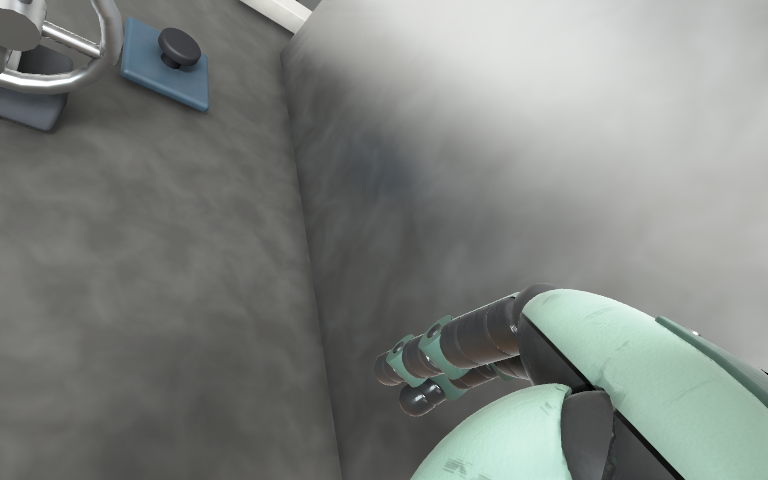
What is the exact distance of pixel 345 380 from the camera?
581mm

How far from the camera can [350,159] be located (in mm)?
680

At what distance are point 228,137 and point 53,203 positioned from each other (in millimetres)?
262

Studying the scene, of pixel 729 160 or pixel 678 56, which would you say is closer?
pixel 729 160

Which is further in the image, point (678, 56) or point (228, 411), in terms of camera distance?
point (228, 411)

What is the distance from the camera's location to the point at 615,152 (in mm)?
417

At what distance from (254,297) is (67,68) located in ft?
0.968

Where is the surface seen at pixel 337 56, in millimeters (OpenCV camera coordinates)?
(-68, -270, 769)

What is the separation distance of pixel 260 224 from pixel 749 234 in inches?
20.02

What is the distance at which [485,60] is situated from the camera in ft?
1.797

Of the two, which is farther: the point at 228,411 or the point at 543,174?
the point at 228,411

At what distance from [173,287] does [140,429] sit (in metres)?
0.144

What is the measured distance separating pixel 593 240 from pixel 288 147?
0.507 meters

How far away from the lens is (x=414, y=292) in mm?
538

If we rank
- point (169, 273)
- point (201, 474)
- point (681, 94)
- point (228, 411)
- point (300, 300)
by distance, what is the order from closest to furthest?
point (681, 94) → point (201, 474) → point (228, 411) → point (169, 273) → point (300, 300)

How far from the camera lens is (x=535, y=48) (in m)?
0.503

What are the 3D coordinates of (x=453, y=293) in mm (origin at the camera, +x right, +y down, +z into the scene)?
(67, 51, 501)

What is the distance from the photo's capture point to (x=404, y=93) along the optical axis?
633 millimetres

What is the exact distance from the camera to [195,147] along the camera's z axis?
653 millimetres

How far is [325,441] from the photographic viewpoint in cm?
55.7

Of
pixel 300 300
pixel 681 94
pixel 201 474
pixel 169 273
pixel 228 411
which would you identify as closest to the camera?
pixel 681 94

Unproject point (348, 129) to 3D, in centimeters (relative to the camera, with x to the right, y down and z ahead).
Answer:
(-4.8, -14.8, 70.1)
